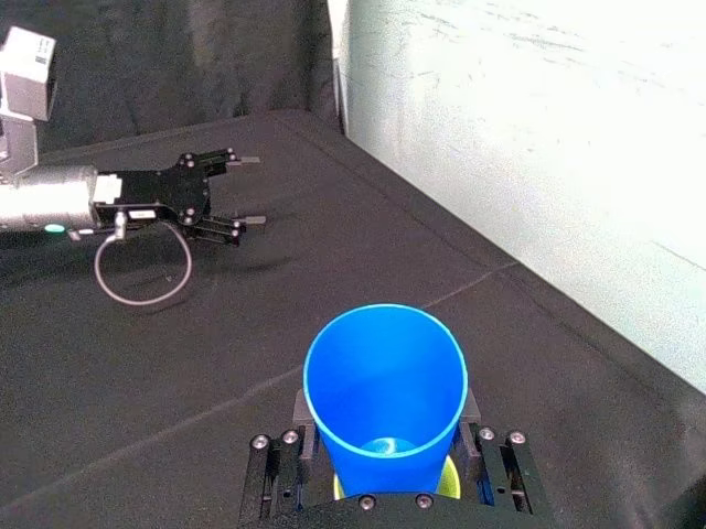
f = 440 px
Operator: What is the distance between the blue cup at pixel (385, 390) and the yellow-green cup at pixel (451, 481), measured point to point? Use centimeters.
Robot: 8.3
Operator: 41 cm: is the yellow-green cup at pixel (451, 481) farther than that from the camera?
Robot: no
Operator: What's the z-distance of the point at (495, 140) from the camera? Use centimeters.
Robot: 82.6
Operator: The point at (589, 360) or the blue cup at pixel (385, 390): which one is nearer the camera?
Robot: blue cup at pixel (385, 390)
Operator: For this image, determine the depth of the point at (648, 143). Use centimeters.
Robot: 58.7
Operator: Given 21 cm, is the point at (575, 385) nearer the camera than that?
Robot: no
